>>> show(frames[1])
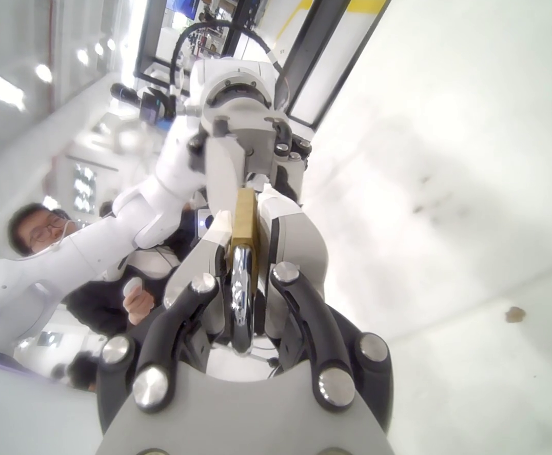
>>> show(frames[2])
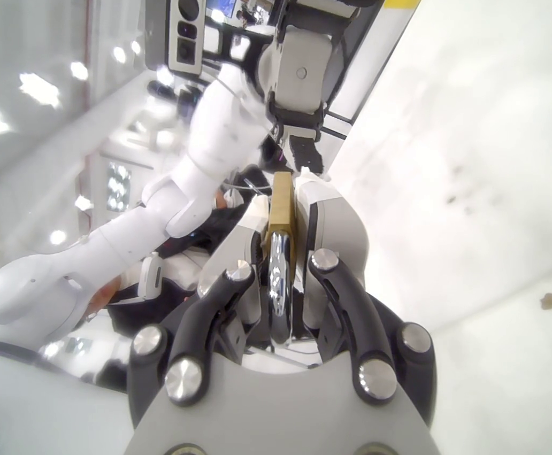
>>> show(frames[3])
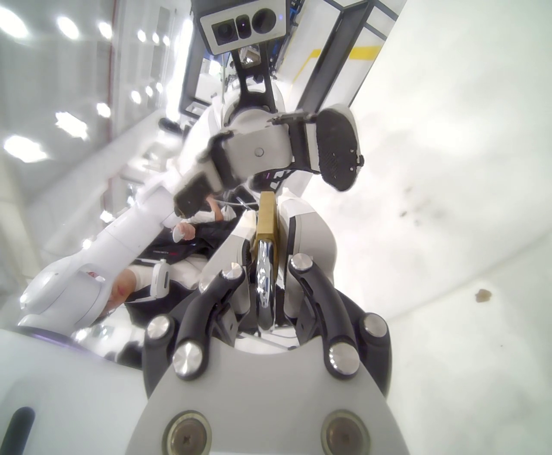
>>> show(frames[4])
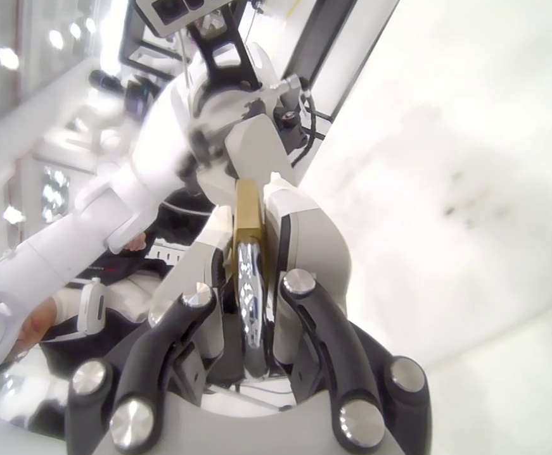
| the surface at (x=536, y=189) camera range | 8.9 inches. |
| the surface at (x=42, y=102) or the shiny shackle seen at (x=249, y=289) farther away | The surface at (x=42, y=102). |
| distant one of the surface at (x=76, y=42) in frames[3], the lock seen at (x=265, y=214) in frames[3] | The surface at (x=76, y=42) in frames[3]. |
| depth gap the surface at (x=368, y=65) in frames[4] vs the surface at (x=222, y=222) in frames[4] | 13.7 inches. |
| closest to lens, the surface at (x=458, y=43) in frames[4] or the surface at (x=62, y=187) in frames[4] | The surface at (x=458, y=43) in frames[4]. |
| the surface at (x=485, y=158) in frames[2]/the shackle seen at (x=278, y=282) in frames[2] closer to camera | The shackle seen at (x=278, y=282) in frames[2]. |
